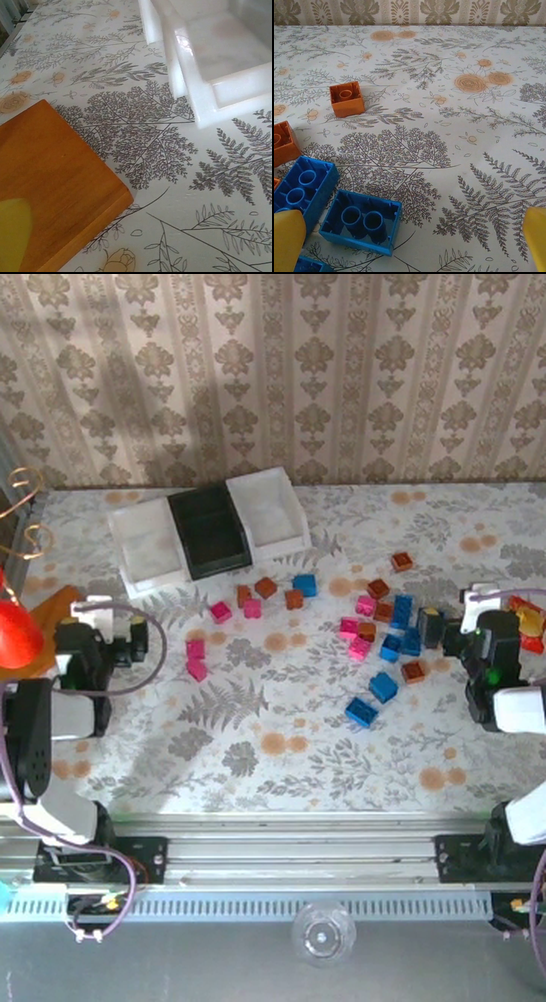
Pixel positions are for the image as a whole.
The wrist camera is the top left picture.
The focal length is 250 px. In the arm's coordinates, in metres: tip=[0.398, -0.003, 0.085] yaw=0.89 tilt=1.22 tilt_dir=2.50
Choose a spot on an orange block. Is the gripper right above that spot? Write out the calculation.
Orange block: pixel (26, 168)
Spot straight below the gripper: (171, 259)
Gap right in the picture ≈ -0.094 m
Gap up in the picture ≈ 0.055 m
Picture right, in the arm's axes = (cos(yaw), sin(yaw)) = (cos(0.89), sin(0.89)) = (0.629, 0.777)
Picture up, in the arm's axes = (-sin(yaw), cos(yaw)) = (-0.777, 0.629)
Move = gap right * picture right + gap up * picture up = -0.094 * (0.629, 0.777) + 0.055 * (-0.777, 0.629) = (-0.102, -0.038) m
New position = tip + move = (0.398, -0.003) + (-0.102, -0.038) = (0.296, -0.041) m
Distance to move = sqrt((-0.102)^2 + (-0.038)^2) = 0.109 m
Lined up (within 0.02 m)? 0.109 >= 0.02, so no
